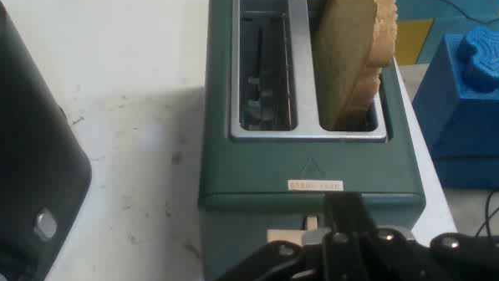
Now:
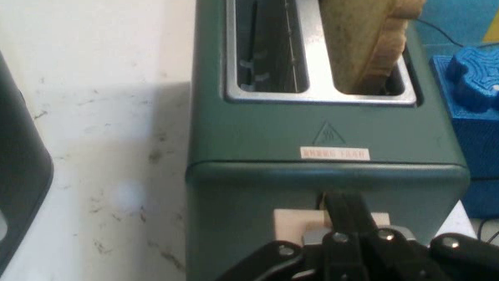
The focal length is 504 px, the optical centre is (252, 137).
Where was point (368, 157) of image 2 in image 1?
[342, 188]
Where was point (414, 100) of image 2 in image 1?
[385, 135]
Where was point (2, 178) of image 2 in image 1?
[51, 187]
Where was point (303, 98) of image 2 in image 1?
[293, 135]
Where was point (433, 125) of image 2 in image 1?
[399, 158]
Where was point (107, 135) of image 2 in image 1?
[135, 139]
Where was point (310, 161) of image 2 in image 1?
[295, 192]
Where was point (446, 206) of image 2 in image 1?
[409, 223]
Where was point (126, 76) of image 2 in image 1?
[150, 82]
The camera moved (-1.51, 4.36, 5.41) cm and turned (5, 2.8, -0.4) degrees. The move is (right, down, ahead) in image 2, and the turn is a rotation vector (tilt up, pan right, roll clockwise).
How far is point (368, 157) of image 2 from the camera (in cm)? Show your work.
In image 1: (342, 188)
Lens distortion: small
Without the rotation = (342, 188) rotated by (-5, -2.8, 0.4) degrees = (317, 233)
Parallax in y = 233 − 157 = 76 px
Pixels from centre = 233 − 137 = 96 px
Depth = (focal length × move down − pixels from centre × move ahead) / parallax = (504 × 4.36 − 96 × 5.41) / 76 = (2197.44 − 519.36) / 76 = 1678.08 / 76 = 22.1 cm
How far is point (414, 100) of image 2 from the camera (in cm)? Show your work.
In image 1: (385, 135)
Lens distortion: small
Without the rotation = (385, 135) rotated by (-5, -2.8, 0.4) degrees = (359, 180)
Parallax in y = 180 − 100 = 80 px
Pixels from centre = 180 − 137 = 43 px
Depth = (focal length × move down − pixels from centre × move ahead) / parallax = (504 × 4.36 − 43 × 5.41) / 80 = (2197.44 − 232.63) / 80 = 1964.81 / 80 = 24.6 cm
